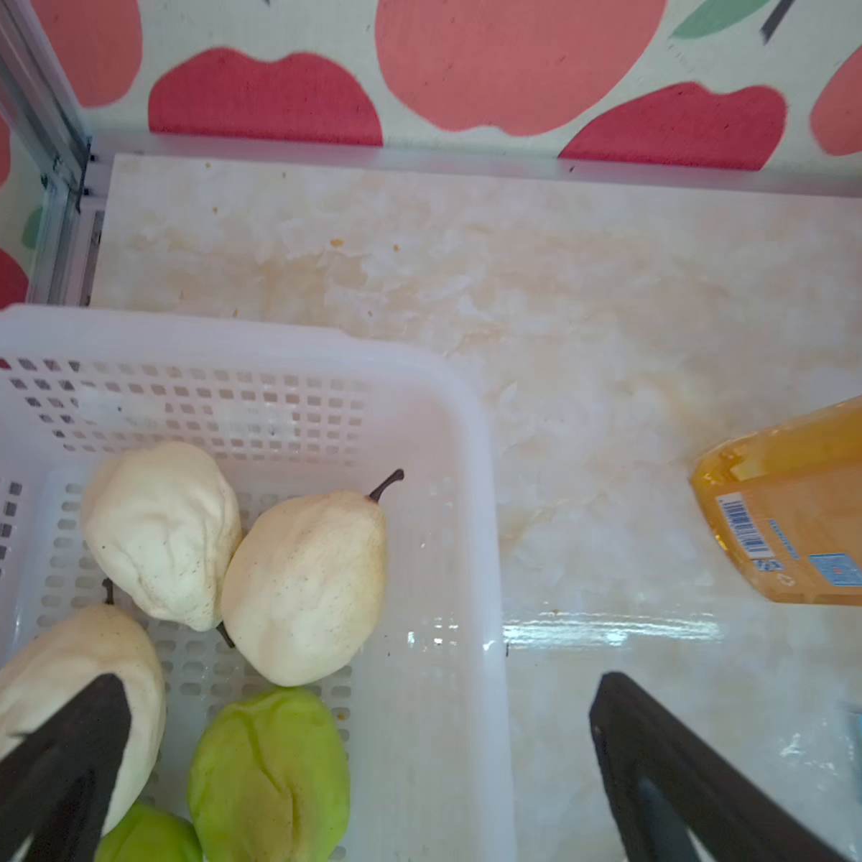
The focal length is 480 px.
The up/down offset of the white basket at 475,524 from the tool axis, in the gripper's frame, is 0.033 m down.
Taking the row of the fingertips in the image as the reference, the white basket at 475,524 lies above it.
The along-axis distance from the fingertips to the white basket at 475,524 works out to 0.092 m.
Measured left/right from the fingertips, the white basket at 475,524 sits 0.044 m right.
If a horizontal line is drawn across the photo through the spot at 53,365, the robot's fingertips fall below it.
